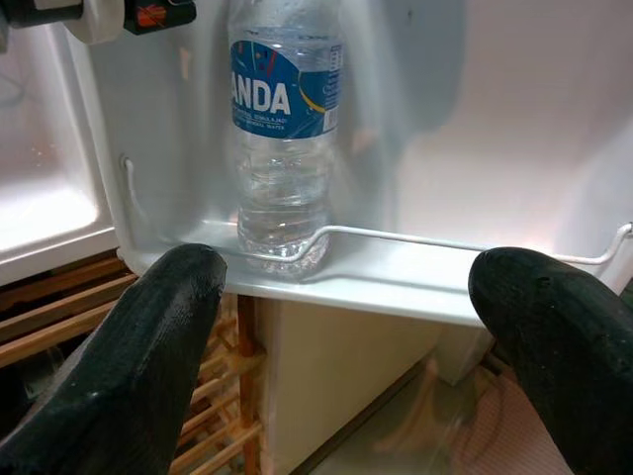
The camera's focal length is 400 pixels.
Estimate the distance that separates the spot at pixel 594,334 and the spot at pixel 482,386. Measure in centimeters. Number only.
Answer:
104.4
Estimate the distance that separates the spot at pixel 275,193 and the spot at pixel 612,124. Measure in centimeters. Number only.
Answer:
19.8
Estimate the distance that separates the spot at pixel 224,342 and the spot at pixel 239,317. Measure in centimeters. Number only.
Answer:
6.4
Is the spot at pixel 592,174 less than 50 cm out from the lens?
Answer:
yes
Need to know the nearer one: the spot at pixel 612,124 or the spot at pixel 224,342.
Answer:
spot at pixel 612,124
What's the distance to the spot at pixel 482,386 from the camera position, in centimeters? Number only.
Answer:
97.4
